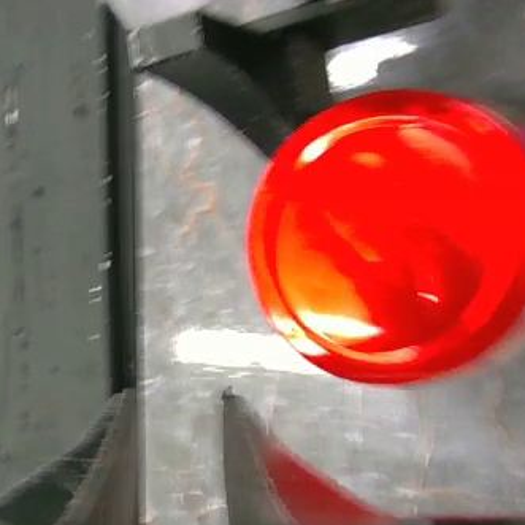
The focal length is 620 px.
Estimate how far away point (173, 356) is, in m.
0.315
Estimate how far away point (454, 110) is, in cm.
12.1
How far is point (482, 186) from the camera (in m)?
0.118
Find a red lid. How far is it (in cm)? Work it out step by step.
Position in the image: (405, 232)
Endpoints: (398, 91), (398, 383)
Span in the image = 383 - 91 = 292 px
Physical span ≈ 6.0 cm
Depth = focal length × physical span / span in the image = 620 × 6.0 / 292 = 12.7 cm
